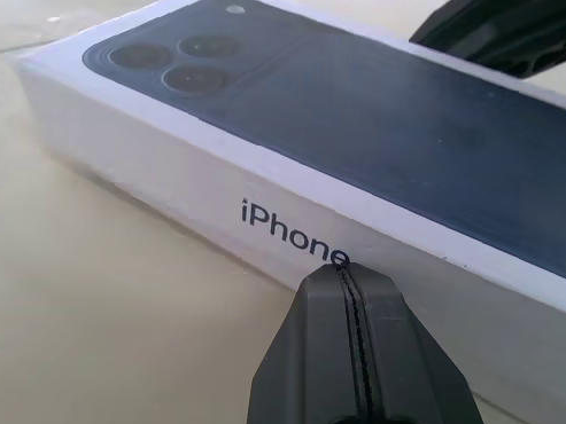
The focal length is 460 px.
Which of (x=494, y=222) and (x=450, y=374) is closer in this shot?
(x=450, y=374)

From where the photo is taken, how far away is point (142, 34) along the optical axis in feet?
0.466

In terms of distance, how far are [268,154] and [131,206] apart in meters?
0.052

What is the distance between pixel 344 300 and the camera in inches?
2.93

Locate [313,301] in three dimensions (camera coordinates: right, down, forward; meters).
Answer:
(0.005, 0.015, 0.074)

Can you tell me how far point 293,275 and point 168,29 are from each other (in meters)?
0.090

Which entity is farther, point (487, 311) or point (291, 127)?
point (291, 127)

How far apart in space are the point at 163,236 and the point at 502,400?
0.311 feet

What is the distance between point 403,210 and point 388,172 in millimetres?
12

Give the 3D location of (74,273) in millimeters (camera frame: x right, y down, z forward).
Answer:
(-52, 15, 113)

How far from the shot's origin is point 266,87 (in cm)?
12.4

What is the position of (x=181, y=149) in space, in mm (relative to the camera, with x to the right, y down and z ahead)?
(-23, -14, 107)

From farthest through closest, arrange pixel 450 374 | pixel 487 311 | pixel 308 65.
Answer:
1. pixel 308 65
2. pixel 487 311
3. pixel 450 374

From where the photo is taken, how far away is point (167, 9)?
6.26 inches

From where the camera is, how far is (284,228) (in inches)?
4.03

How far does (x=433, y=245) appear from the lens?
0.282ft

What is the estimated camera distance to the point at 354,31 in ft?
0.522

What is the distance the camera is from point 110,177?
0.134m

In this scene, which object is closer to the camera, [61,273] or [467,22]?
[61,273]

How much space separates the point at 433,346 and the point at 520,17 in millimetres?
128

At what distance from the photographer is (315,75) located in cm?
13.3

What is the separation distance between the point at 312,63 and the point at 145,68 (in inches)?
1.90

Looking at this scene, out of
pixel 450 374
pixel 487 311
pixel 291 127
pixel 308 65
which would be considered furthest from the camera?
pixel 308 65
